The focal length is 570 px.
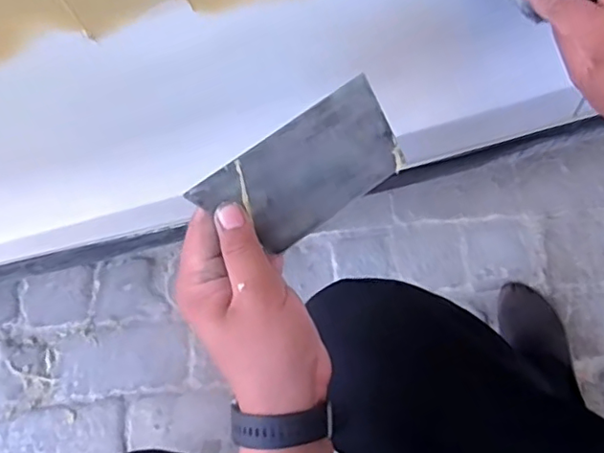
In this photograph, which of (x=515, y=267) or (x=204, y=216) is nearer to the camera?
(x=204, y=216)

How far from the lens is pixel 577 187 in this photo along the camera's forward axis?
0.971 meters

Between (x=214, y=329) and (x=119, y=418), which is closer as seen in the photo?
(x=214, y=329)

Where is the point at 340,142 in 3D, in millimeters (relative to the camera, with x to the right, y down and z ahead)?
(28, -56, 383)

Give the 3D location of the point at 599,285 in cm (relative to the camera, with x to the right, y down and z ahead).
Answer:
(50.9, 10.2, 90.3)

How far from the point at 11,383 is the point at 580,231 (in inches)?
40.38

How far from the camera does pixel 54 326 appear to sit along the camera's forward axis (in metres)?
1.076

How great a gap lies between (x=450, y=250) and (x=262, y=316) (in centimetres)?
69.5

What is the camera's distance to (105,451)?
96.3 cm

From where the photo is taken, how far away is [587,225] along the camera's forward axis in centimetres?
94.5

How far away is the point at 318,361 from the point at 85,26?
30.4 cm

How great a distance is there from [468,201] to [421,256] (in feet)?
0.450

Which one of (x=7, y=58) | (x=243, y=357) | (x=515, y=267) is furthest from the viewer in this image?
(x=515, y=267)

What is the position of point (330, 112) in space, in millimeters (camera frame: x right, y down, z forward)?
(21, -74, 372)

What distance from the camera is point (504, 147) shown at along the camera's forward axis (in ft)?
2.318

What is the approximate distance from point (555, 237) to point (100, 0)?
80.6 cm

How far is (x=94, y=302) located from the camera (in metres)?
1.076

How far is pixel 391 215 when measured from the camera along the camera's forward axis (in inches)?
40.23

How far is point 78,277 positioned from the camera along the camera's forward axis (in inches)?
43.27

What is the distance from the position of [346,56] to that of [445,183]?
538 mm

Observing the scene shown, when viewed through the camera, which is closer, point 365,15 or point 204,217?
point 204,217

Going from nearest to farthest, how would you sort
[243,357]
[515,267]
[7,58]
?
[243,357], [7,58], [515,267]

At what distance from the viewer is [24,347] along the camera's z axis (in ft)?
3.503
